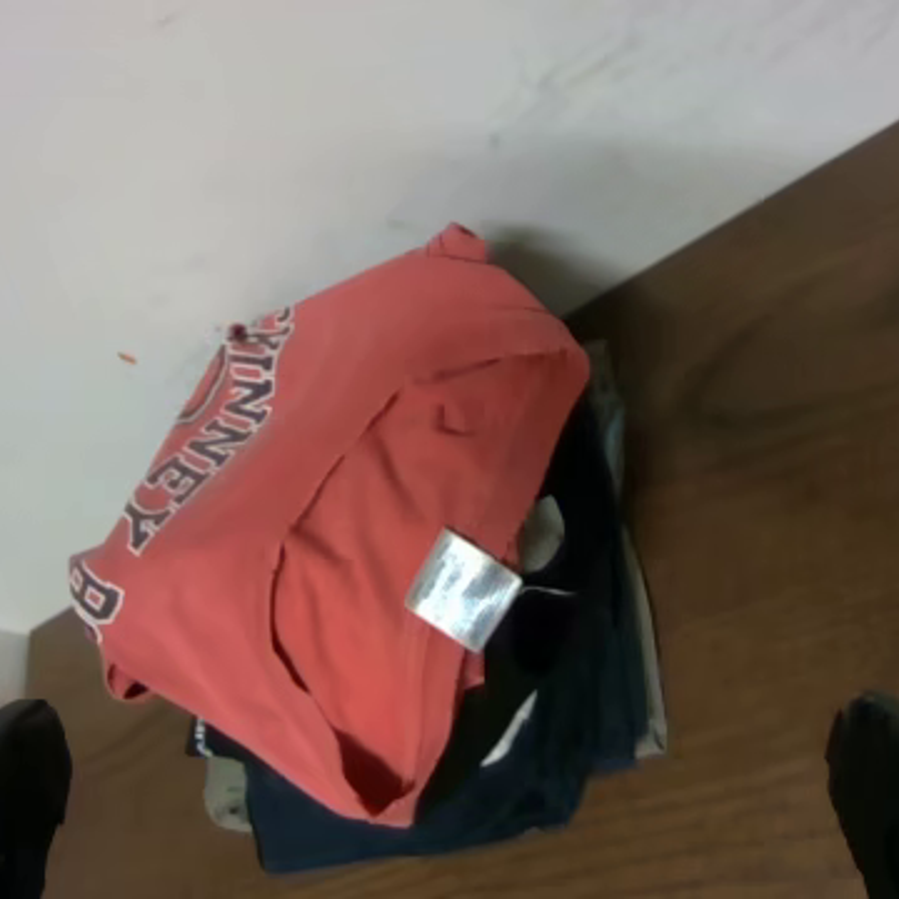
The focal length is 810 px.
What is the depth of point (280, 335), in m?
0.392
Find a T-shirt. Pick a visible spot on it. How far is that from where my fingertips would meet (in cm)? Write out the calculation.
Where the fingertips would meet: at (441, 737), depth: about 9.5 cm
T-shirt: at (363, 435), depth: about 32.6 cm
Forward = object depth - fingertip depth = 32.6 - 9.5 = 23.1 cm
Right of the fingertips: about -3.4 cm
Down from the fingertips: about -3.9 cm
Total distance = sqrt(forward^2 + right^2 + down^2) = sqrt(23.1^2 + (-3.4)^2 + (-3.9)^2) = 23.7 cm
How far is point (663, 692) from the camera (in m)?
0.401
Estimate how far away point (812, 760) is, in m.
0.354
